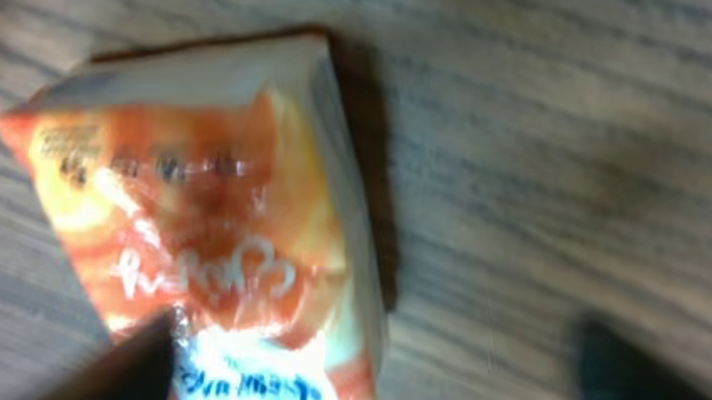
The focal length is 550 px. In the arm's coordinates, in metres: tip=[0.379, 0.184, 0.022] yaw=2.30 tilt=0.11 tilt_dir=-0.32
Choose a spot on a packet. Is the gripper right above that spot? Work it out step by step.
Packet: at (182, 148)
Where the gripper would land: (378, 295)
Offset right in the image ≈ -0.028 m
Offset up in the image ≈ 0.036 m
Image right, in the arm's axes = (cos(yaw), sin(yaw)) = (cos(2.30), sin(2.30)) = (-0.666, 0.746)
Image up, in the arm's axes = (-sin(yaw), cos(yaw)) = (-0.746, -0.666)
Move = offset right × image right + offset up × image up = -0.028 × (-0.666, 0.746) + 0.036 × (-0.746, -0.666) = (-0.008, -0.045) m
New position = tip + move = (0.379, 0.184) + (-0.008, -0.045) = (0.371, 0.139) m
Distance to move = √((-0.008)² + (-0.045)²) = 0.046 m
Lined up (within 0.02 m)? 0.046 ≥ 0.02, so no
